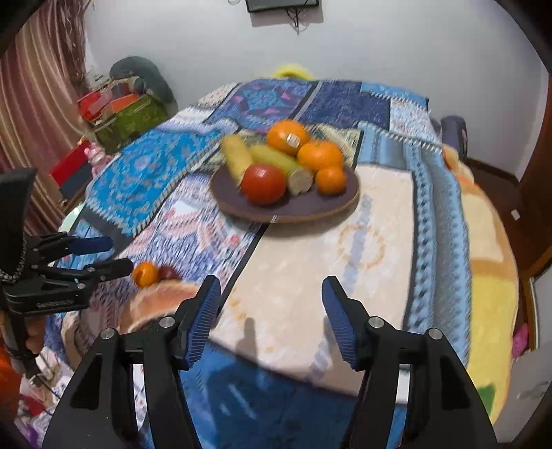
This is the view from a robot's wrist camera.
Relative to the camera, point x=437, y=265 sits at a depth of 176 millimeters.
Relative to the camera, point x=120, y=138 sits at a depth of 1132 millimeters.
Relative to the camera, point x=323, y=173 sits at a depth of 239 millimeters.
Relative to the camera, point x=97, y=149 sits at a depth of 679 millimeters.
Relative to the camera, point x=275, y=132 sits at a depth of 291 millimeters.
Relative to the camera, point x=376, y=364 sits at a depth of 52 millimeters.
